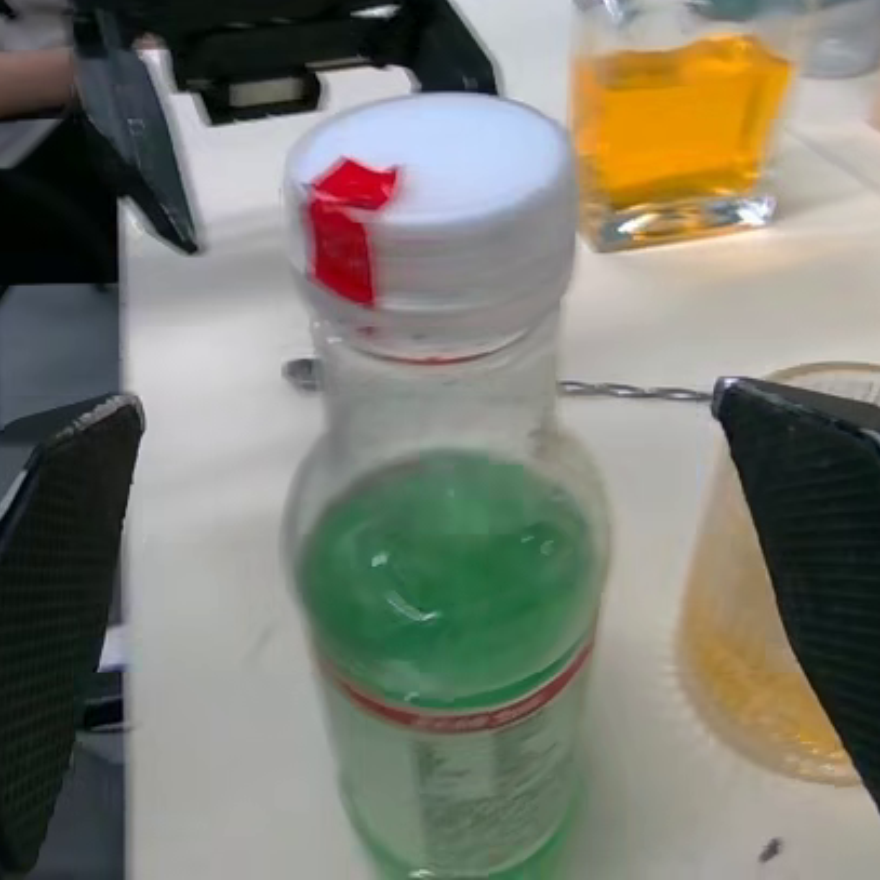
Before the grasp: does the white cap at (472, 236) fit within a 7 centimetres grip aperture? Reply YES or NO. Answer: YES
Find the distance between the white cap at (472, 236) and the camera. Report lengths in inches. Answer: 4
